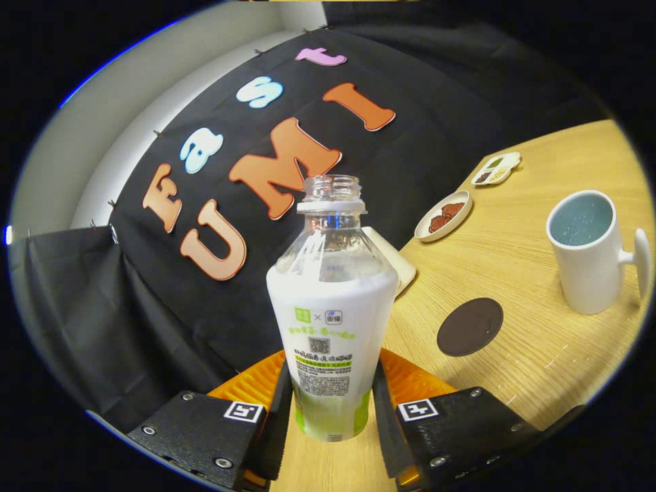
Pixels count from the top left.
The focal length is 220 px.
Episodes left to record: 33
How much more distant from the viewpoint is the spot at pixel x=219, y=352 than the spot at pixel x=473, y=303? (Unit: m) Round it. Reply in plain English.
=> Something like 0.56 m.
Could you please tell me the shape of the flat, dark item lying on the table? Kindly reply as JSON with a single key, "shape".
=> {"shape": "round"}
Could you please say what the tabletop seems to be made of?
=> The tabletop seems to be made of light-coloured wood.
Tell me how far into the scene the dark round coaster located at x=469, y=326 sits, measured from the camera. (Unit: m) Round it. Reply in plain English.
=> Around 0.22 m.
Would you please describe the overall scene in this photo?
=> A gripper with orange fingers is holding a clear bottle with a mostly white and green label in front of a wooden table. On the table are a white mug, a dark flat disc and some small dishes with things in them. Behind it, colourful letters are fixed to a black cloth backdrop.
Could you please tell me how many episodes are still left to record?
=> 33 episodes
